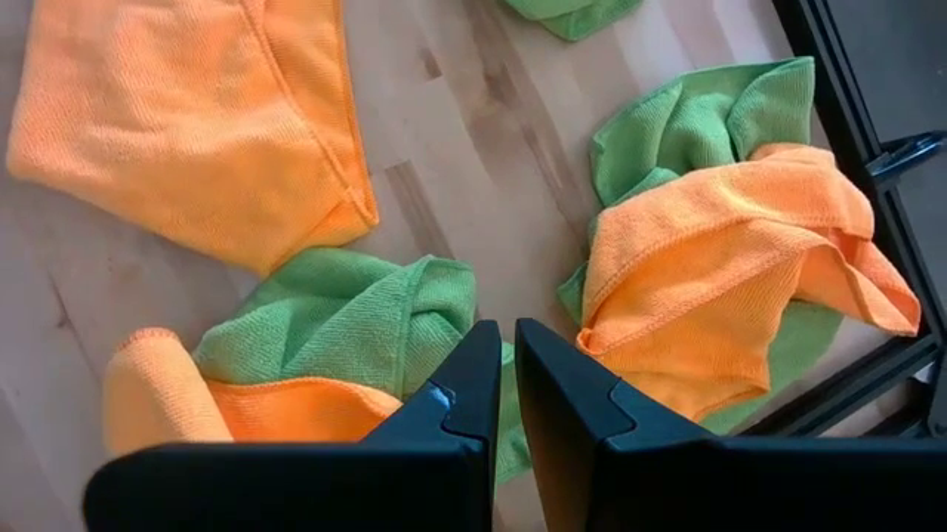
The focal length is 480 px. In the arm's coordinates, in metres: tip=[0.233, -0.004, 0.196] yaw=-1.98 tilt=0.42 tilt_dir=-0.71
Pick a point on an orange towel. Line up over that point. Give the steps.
Orange towel: pixel (745, 237)
Spot straight below the gripper: (449, 306)
Error right in the picture ≈ 0.167 m
Error up in the picture ≈ 0.041 m
Picture right, in the arm's axes = (cos(yaw), sin(yaw)) = (cos(-1.98), sin(-1.98)) = (-0.398, -0.917)
Picture up, in the arm's axes = (-sin(yaw), cos(yaw)) = (0.917, -0.398)
Move = error right × picture right + error up × picture up = 0.167 × (-0.398, -0.917) + 0.041 × (0.917, -0.398) = (-0.029, -0.169) m
Goal = tip + move = (0.233, -0.004) + (-0.029, -0.169) = (0.204, -0.173) m
Length of the move = √((-0.029)² + (-0.169)²) = 0.171 m
Lined up before the move (within 0.02 m)? 0.171 ≥ 0.02, so no
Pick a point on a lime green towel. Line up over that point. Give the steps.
Lime green towel: pixel (573, 24)
Spot straight below the gripper: (449, 306)
Error right in the picture ≈ 0.088 m
Error up in the picture ≈ 0.193 m
Picture right, in the arm's axes = (cos(yaw), sin(yaw)) = (cos(-1.98), sin(-1.98)) = (-0.398, -0.917)
Picture up, in the arm's axes = (-sin(yaw), cos(yaw)) = (0.917, -0.398)
Move = error right × picture right + error up × picture up = 0.088 × (-0.398, -0.917) + 0.193 × (0.917, -0.398) = (0.142, -0.158) m
Goal = tip + move = (0.233, -0.004) + (0.142, -0.158) = (0.375, -0.162) m
Length of the move = √(0.142² + (-0.158)²) = 0.212 m
Lined up before the move (within 0.02 m)? 0.212 ≥ 0.02, so no
